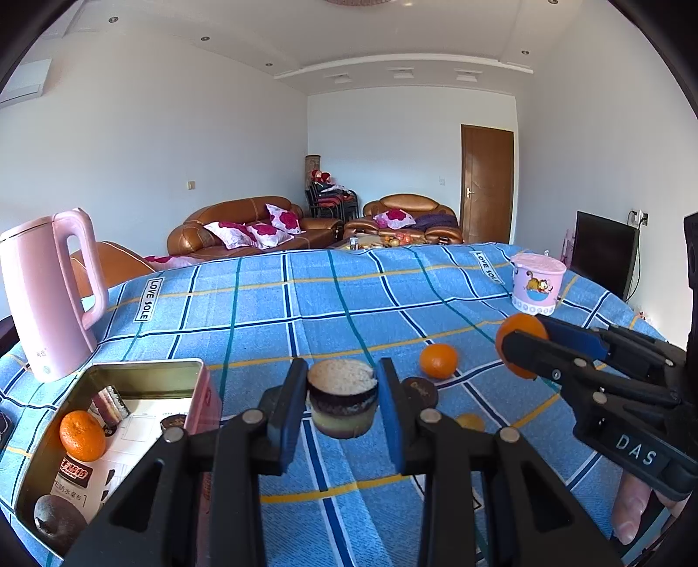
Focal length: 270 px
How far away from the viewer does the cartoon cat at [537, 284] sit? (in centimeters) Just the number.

33.5

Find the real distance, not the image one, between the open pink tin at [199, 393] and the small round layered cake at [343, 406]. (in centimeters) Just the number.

12.7

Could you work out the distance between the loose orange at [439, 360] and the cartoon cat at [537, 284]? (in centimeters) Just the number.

24.8

